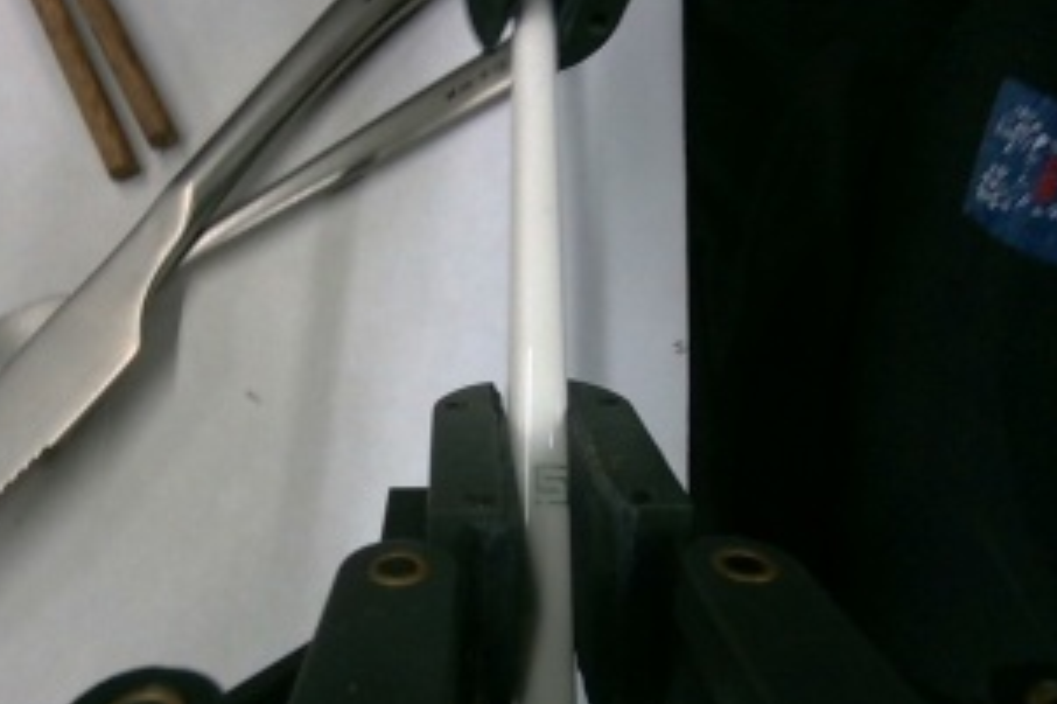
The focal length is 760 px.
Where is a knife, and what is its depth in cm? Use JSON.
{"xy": [61, 373], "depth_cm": 15.5}
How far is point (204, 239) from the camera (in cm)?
17.0
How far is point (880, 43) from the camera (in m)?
0.26
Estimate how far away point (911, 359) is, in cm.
20.4
